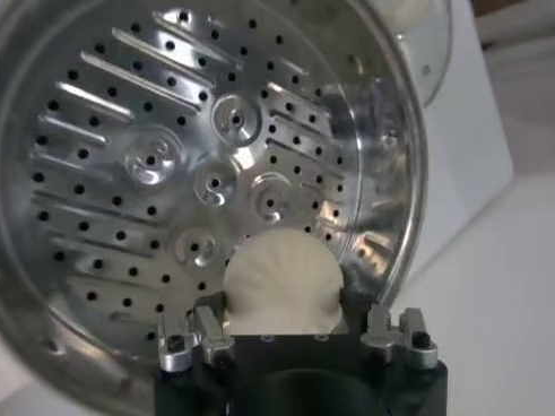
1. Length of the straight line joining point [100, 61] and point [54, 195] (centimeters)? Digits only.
9.2
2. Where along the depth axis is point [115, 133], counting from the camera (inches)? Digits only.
9.9
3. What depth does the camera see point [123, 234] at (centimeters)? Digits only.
26.2
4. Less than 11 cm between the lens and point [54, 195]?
No
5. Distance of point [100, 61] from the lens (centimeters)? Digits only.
24.1
